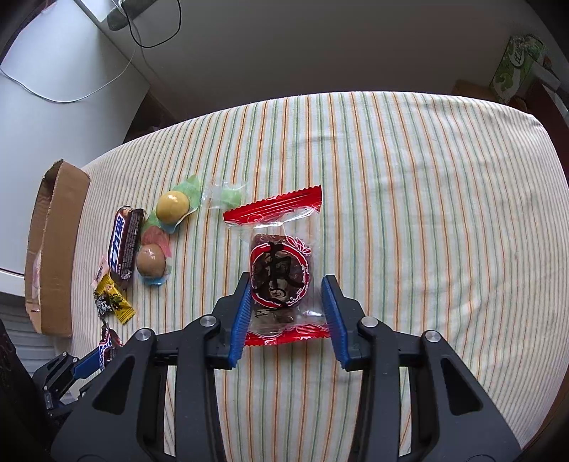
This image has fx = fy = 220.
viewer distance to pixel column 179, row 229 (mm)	149
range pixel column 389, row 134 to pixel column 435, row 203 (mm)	57
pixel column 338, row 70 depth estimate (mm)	453
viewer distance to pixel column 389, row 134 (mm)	131
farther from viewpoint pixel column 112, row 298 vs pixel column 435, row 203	pixel column 112, row 298
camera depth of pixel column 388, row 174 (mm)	125
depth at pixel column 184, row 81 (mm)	469
